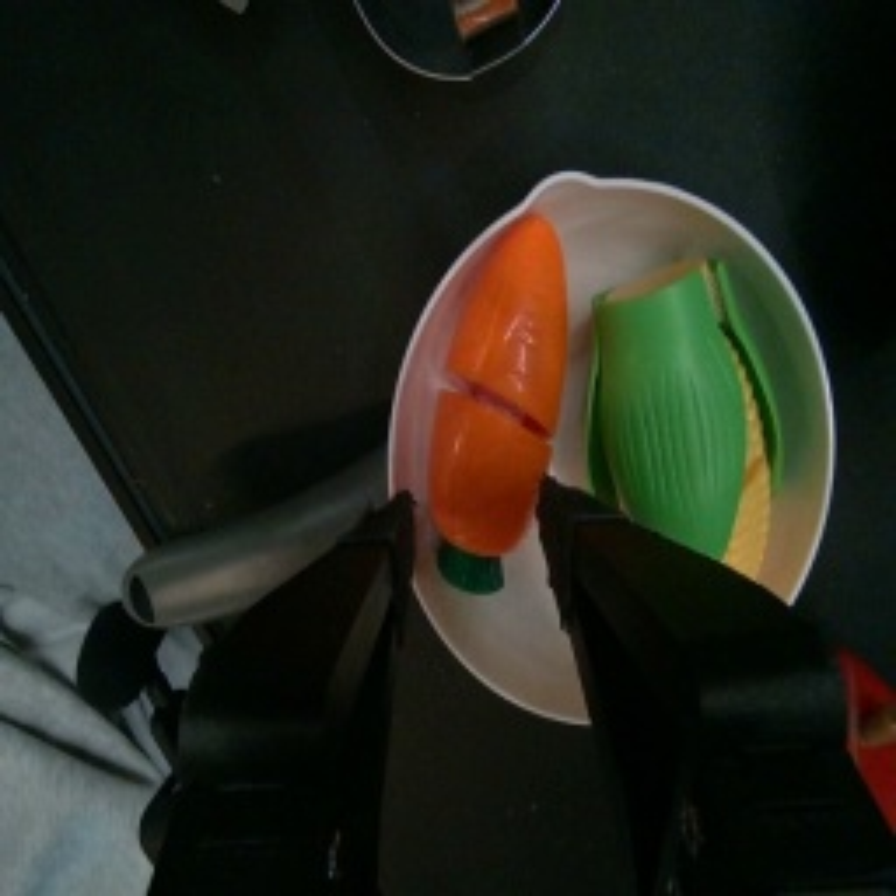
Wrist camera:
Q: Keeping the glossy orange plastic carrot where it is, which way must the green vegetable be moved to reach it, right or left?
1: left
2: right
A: 1: left
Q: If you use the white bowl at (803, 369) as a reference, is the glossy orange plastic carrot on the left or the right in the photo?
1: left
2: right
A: 1: left
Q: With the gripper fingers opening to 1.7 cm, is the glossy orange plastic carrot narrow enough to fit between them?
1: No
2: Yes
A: 1: No
